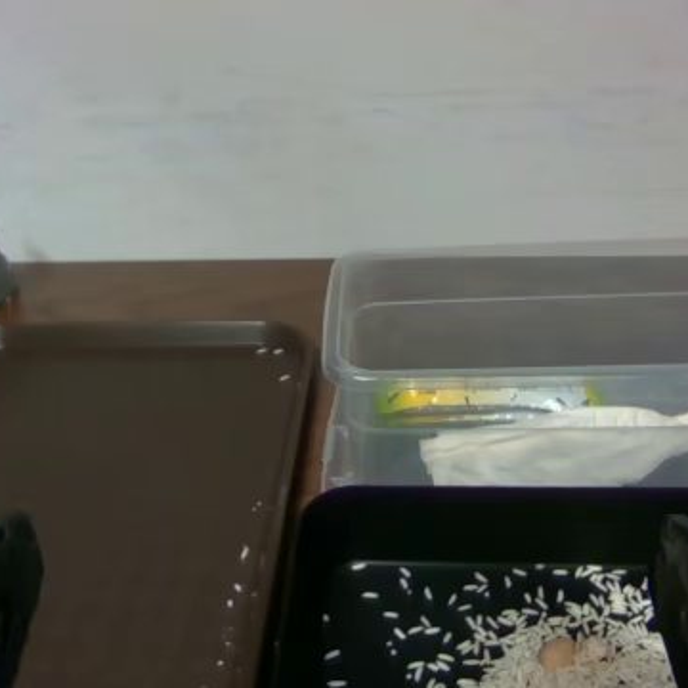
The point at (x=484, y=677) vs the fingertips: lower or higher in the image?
Lower.
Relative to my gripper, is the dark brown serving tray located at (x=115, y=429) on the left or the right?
Left.
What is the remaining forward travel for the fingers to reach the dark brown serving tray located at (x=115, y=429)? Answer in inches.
About 10.4 in.
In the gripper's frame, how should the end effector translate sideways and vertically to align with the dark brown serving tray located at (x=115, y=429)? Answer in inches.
Left by 5.6 in / down by 5.7 in.
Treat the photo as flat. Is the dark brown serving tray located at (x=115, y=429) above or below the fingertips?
Above.
